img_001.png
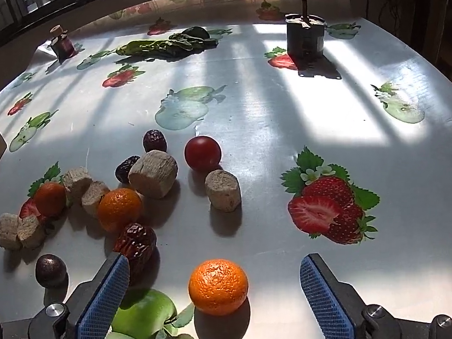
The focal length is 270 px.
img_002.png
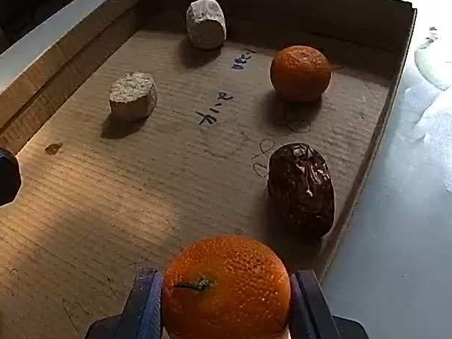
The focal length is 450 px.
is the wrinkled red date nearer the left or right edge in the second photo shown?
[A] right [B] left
[A]
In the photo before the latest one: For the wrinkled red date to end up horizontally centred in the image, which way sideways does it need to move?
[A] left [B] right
[B]
